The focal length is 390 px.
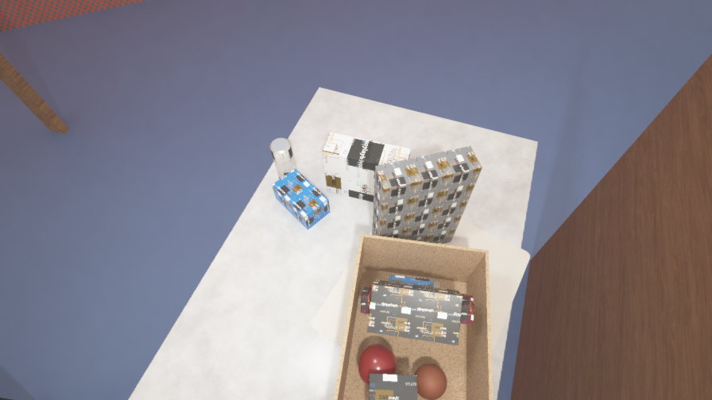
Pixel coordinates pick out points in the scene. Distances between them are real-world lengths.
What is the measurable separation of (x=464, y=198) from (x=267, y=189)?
21.46 inches

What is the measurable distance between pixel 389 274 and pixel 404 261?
3.04 inches

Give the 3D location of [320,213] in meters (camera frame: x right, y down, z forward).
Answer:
(-0.091, 0.036, 1.012)

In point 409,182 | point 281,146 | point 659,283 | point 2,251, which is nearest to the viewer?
point 409,182

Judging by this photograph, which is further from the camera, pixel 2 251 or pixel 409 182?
pixel 2 251

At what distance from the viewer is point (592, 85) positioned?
233.4 cm

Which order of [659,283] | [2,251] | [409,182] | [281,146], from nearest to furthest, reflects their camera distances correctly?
[409,182] → [659,283] → [281,146] → [2,251]

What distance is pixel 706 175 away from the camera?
2.400 ft

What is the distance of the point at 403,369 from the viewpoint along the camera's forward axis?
83.0 centimetres

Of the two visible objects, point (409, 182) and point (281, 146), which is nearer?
point (409, 182)

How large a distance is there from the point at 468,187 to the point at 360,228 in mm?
332

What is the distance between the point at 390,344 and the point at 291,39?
2284mm

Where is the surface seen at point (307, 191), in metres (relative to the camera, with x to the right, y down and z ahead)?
(-0.125, -0.021, 1.004)

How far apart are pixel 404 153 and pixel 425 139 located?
27.8 cm

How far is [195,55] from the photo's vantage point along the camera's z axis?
252.4 cm

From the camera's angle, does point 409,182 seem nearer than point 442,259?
Yes

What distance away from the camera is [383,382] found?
2.380ft

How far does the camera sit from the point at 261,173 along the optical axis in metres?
2.01

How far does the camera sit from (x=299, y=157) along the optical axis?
45.28 inches

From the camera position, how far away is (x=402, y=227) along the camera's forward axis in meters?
0.86

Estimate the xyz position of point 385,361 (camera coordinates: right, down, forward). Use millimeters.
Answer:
(58, 314, 764)

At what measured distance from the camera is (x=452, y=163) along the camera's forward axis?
0.74 meters

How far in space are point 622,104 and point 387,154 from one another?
6.575 ft
